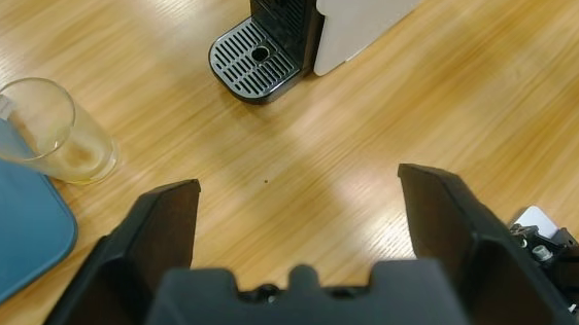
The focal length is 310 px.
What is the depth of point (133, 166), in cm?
32.0
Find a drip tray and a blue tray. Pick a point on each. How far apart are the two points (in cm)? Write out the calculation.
Drip tray: at (251, 65), depth ≈ 32.9 cm
Blue tray: at (15, 224), depth ≈ 29.7 cm
Gap across the image ≈ 28.5 cm
Depth gap = 32.9 − 29.7 = 3.2 cm
Distance = √(gap across the image² + depth gap²) = √(28.5² + 3.2²) = 28.7 cm
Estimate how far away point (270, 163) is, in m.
0.335
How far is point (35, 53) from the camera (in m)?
0.332
